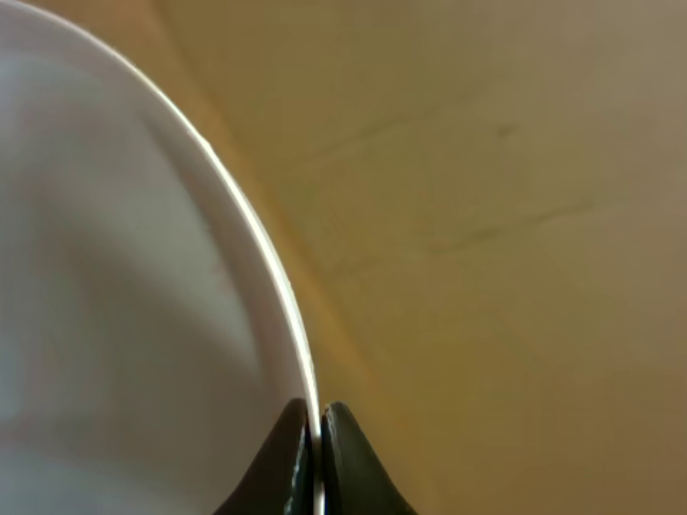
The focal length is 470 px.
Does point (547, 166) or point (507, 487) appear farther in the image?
point (507, 487)

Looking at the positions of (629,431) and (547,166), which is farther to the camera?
(629,431)

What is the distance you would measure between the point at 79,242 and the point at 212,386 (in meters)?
0.05

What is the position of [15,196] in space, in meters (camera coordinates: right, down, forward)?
(-0.082, -0.015, 0.110)

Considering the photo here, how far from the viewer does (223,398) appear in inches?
4.22

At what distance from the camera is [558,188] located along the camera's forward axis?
0.42m

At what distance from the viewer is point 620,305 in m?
0.46

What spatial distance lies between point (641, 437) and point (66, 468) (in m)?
0.58

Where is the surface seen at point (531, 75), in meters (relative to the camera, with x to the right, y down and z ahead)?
(0.153, -0.149, 0.385)

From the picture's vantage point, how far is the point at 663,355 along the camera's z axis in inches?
18.54

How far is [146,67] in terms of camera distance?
0.36 meters

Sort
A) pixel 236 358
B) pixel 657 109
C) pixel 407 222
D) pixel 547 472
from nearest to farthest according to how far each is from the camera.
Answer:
pixel 236 358
pixel 657 109
pixel 407 222
pixel 547 472

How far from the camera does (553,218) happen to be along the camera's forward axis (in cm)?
43.6

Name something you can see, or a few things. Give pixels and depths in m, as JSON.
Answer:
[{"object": "white plate", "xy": [49, 258], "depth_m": 0.112}]

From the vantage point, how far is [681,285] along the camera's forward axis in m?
0.44

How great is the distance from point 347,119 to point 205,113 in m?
0.13

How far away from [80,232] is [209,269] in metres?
0.03

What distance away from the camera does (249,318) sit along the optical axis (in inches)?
4.18
